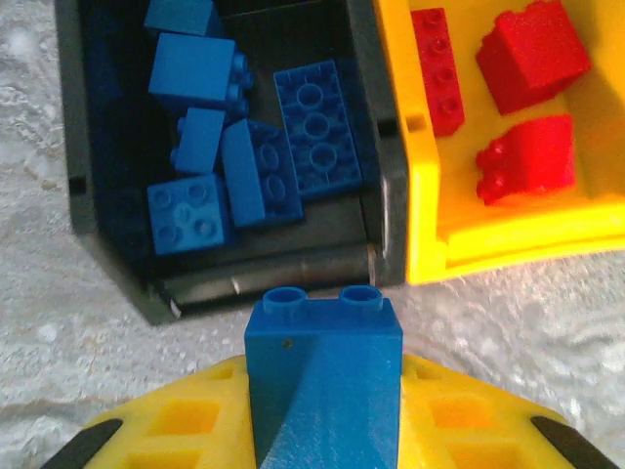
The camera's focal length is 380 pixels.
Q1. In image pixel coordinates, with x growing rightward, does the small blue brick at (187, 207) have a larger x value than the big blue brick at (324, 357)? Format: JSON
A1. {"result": "no"}

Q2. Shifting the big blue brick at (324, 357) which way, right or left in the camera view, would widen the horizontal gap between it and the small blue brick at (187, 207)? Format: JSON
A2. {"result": "right"}

